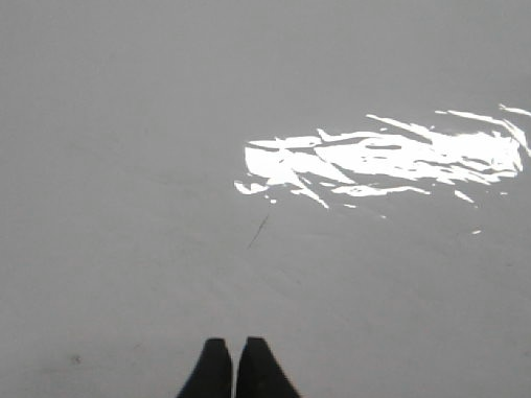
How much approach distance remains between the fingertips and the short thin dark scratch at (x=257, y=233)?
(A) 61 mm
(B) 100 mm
B

